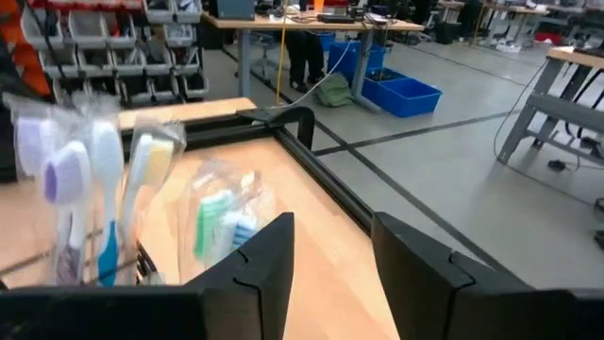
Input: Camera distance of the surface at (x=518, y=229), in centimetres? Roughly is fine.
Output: 172 centimetres
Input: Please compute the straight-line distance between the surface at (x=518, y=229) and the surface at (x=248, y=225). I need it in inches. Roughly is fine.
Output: 81 inches
